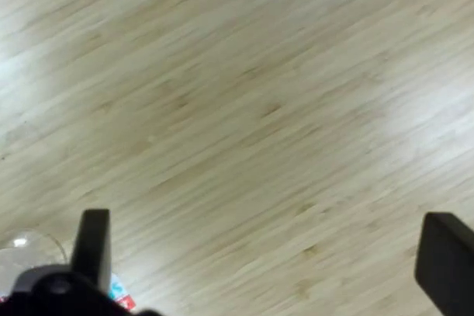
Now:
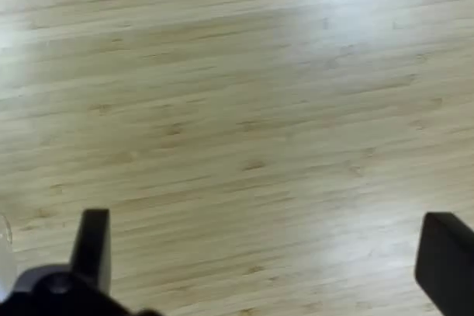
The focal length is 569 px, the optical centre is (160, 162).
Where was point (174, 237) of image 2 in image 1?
[217, 203]
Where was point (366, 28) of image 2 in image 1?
out of view
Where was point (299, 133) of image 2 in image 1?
[305, 62]
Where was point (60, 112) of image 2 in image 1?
[68, 123]
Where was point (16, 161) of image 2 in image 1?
[44, 183]
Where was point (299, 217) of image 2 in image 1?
[333, 143]
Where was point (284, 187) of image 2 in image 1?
[308, 120]
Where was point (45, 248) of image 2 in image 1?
hidden
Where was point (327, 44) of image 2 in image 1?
out of view
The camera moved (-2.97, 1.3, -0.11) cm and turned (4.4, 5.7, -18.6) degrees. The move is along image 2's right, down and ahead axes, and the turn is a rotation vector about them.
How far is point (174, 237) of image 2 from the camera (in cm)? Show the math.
Match in image 1: (217, 203)
Lens distortion: small
With the camera's turn undone = (217, 203) rotated by (-4.4, -5.7, 18.6) degrees = (138, 253)
Disparity in x = 138 - 174 = -36 px
Pixels from centre = 138 - 160 = -22 px
Depth = (focal length · move right - pixels from centre · move ahead) / disparity = (569 · (-2.97) - (-22) · (-0.11)) / (-36) = (-1689.93 - 2.42) / (-36) = -1692.35 / (-36) = 47.0 cm
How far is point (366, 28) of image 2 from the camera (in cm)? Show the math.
Match in image 1: out of view, so can't triangulate
Depth by eye ≈ 46.1 cm
